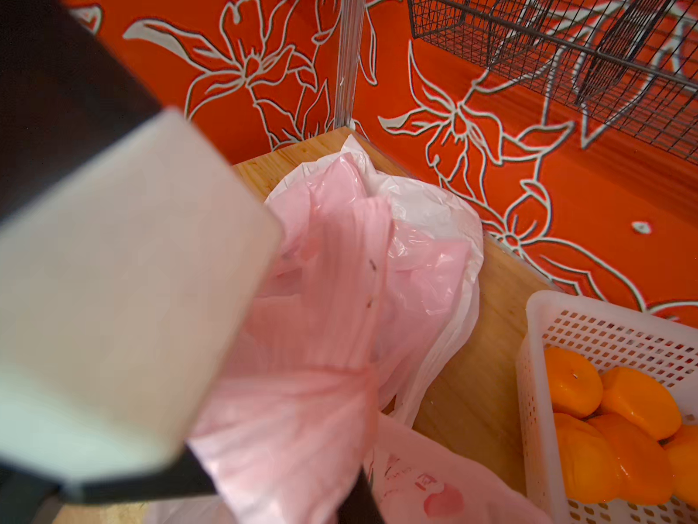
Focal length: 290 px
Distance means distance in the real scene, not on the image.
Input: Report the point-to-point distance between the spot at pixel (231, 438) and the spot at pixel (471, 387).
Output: around 0.41 m
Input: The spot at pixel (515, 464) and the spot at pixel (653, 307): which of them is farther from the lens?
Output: the spot at pixel (653, 307)
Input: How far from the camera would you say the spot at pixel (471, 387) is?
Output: around 0.41 m
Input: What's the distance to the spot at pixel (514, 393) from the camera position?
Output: around 0.41 m
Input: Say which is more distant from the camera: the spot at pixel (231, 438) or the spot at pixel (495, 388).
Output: the spot at pixel (495, 388)
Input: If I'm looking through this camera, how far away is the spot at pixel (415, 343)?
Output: around 0.40 m
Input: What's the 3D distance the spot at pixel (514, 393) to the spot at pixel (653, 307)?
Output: around 0.25 m
